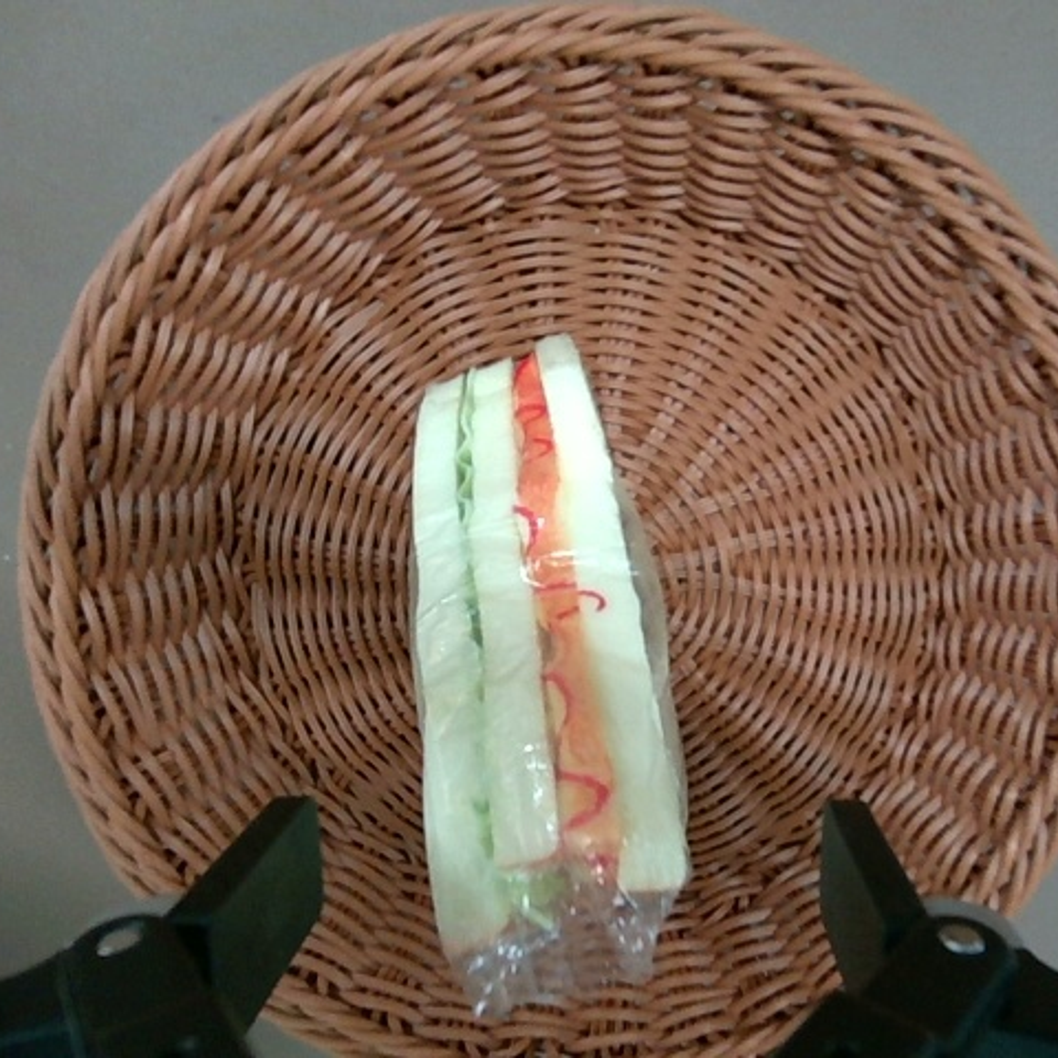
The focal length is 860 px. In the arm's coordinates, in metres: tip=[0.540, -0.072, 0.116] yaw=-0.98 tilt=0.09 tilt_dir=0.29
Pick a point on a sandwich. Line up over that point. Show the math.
Sandwich: pixel (543, 664)
Where the gripper would land: (577, 814)
Error right in the image: about -0.007 m
Error up in the image: about 0.025 m
Image right, in the arm's axes = (cos(yaw), sin(yaw)) = (cos(-0.98), sin(-0.98)) = (0.557, -0.830)
Image up, in the arm's axes = (-sin(yaw), cos(yaw)) = (0.830, 0.557)
Move = error right * image right + error up * image up = -0.007 * (0.557, -0.830) + 0.025 * (0.830, 0.557) = (0.017, 0.020) m
Goal = tip + move = (0.540, -0.072) + (0.017, 0.020) = (0.557, -0.052) m
Length of the move = sqrt(0.017^2 + 0.020^2) = 0.026 m
Already lined up (within 0.02 m)? 0.026 >= 0.02, so no
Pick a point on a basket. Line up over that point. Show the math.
Basket: pixel (876, 375)
Where the gripper would land: (577, 814)
Error right in the image: about 0.087 m
Error up in the image: about 0.094 m
Image right, in the arm's axes = (cos(yaw), sin(yaw)) = (cos(-0.98), sin(-0.98)) = (0.557, -0.830)
Image up, in the arm's axes = (-sin(yaw), cos(yaw)) = (0.830, 0.557)
Move = error right * image right + error up * image up = 0.087 * (0.557, -0.830) + 0.094 * (0.830, 0.557) = (0.126, -0.020) m
Goal = tip + move = (0.540, -0.072) + (0.126, -0.020) = (0.666, -0.092) m
Length of the move = sqrt(0.126^2 + (-0.020)^2) = 0.128 m
Already lined up (within 0.02 m)? 0.128 >= 0.02, so no
